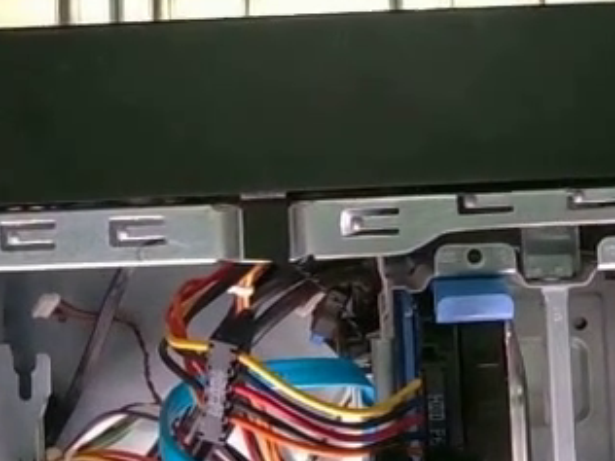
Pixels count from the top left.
The spot at pixel 267,156 has a depth from the camera of 154 mm.
The spot at pixel 61,432 sits 326 mm from the camera.
Looking through the camera, the spot at pixel 148,242 is about 160 mm away.
The range from the camera to the spot at pixel 252,129 is 154 mm.
